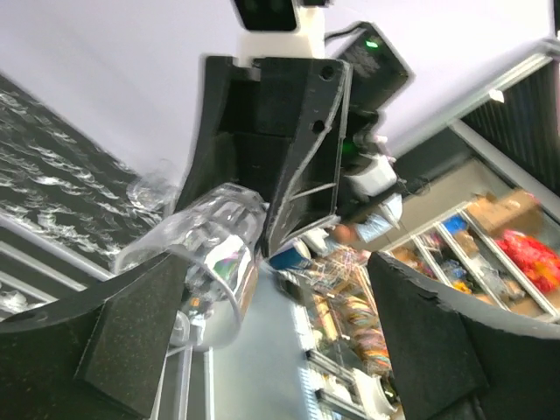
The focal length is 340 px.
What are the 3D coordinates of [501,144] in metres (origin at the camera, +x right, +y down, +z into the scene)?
(2.746, -0.852, 4.204)

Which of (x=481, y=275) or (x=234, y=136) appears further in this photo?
(x=481, y=275)

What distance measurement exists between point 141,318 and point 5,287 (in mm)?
413

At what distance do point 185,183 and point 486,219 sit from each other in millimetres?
4320

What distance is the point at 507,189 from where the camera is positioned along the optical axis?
4063 millimetres

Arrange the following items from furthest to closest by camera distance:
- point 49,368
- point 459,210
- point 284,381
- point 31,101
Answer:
point 459,210 → point 284,381 → point 31,101 → point 49,368

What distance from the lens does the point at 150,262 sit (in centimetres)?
11.9

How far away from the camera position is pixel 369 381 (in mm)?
1107

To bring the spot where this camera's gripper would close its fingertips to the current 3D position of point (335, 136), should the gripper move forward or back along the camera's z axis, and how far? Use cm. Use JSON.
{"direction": "forward", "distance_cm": 7.0}

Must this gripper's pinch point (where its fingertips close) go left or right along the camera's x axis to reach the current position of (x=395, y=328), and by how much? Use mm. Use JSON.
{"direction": "right", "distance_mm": 41}

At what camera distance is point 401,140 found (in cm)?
89.9

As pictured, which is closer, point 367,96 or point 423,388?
point 423,388

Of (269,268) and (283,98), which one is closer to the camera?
(283,98)

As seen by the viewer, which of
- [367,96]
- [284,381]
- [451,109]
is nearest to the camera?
[367,96]

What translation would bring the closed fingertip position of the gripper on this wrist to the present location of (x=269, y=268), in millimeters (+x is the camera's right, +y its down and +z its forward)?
(-34, 155, 938)

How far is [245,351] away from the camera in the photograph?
0.724 meters

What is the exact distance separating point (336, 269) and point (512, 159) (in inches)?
101.18

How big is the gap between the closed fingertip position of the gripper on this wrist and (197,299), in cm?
4.8

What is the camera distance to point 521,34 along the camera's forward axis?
30.35 inches

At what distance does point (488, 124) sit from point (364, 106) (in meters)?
4.782

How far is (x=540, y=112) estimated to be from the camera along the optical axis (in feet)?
10.563

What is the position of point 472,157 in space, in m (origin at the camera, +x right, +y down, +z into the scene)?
(2.547, -0.747, 4.497)

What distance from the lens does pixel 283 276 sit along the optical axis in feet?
3.739

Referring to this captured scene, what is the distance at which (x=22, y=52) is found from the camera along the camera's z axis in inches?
24.17

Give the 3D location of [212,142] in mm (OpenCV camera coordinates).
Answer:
(-44, -45, 217)

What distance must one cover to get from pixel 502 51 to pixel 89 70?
2.971ft

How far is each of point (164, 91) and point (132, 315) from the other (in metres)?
0.707
